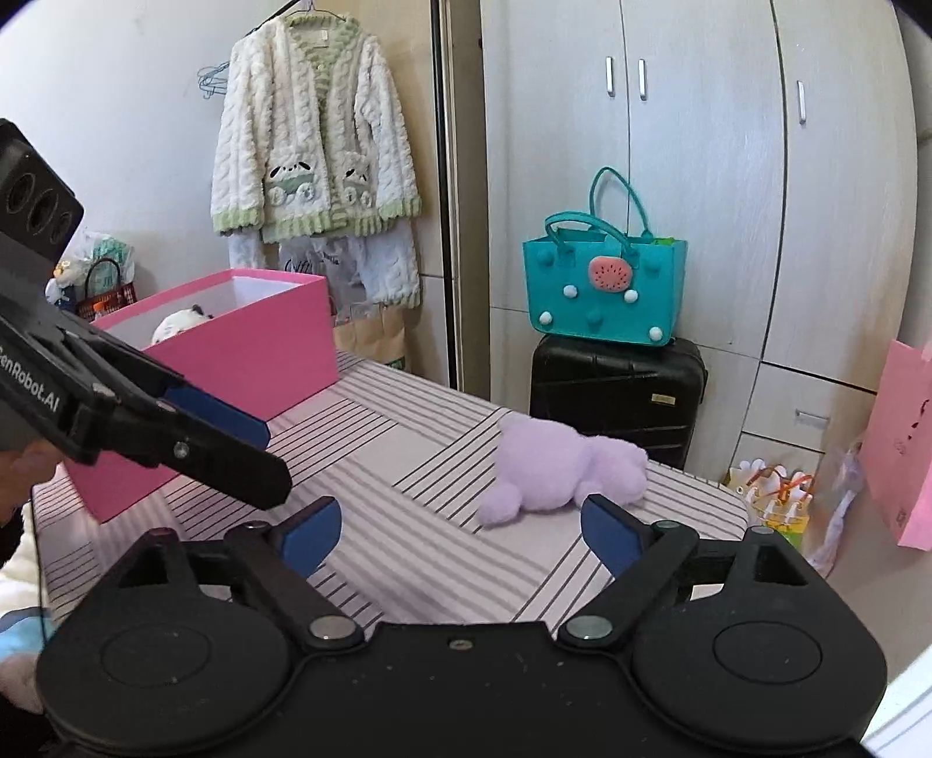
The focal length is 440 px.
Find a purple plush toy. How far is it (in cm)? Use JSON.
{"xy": [548, 467], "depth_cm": 26.4}
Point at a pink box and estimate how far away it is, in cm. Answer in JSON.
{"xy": [267, 351], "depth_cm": 35.3}
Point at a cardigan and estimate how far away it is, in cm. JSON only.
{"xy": [312, 146], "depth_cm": 89.2}
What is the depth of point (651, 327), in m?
0.762
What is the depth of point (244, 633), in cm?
5.1
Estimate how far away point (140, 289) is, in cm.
118.5
